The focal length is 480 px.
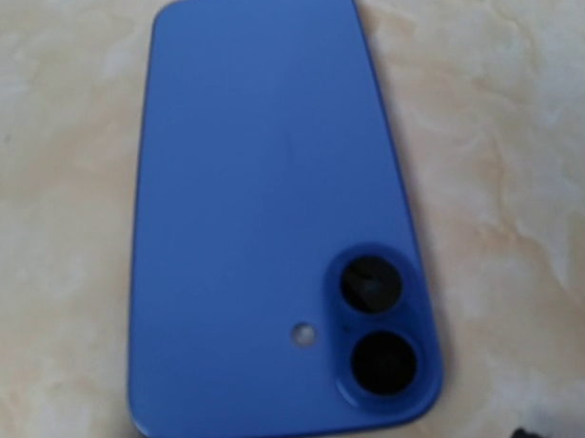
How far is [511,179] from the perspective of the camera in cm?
12.9

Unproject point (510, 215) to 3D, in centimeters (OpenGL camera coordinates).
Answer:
(5.8, 0.1, -12.4)

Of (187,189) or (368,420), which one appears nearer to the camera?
(368,420)

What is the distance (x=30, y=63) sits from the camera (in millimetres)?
167

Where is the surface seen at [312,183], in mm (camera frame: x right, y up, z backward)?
(5, 9, -123)

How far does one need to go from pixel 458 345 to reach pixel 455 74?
0.086 metres

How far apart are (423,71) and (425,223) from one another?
55 millimetres

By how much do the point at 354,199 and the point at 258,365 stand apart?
1.84 inches

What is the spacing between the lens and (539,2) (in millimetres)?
162

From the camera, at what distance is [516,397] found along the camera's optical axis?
10.3 centimetres

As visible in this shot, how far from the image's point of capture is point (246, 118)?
0.443ft

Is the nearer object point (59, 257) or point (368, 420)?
point (368, 420)

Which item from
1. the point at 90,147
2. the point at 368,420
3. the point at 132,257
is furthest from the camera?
the point at 90,147

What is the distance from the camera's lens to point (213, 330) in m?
0.108

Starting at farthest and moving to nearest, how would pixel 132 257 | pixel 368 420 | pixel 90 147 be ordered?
pixel 90 147, pixel 132 257, pixel 368 420

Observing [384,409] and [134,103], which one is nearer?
[384,409]

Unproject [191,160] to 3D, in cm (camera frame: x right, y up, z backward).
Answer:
(-2.7, 1.6, -13.0)

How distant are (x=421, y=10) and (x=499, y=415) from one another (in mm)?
134

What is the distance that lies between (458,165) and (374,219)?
0.111 feet

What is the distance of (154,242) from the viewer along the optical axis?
0.119 meters

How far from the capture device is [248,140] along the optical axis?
13.1 cm

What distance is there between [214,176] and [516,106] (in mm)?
94

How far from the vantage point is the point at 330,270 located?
0.368 feet
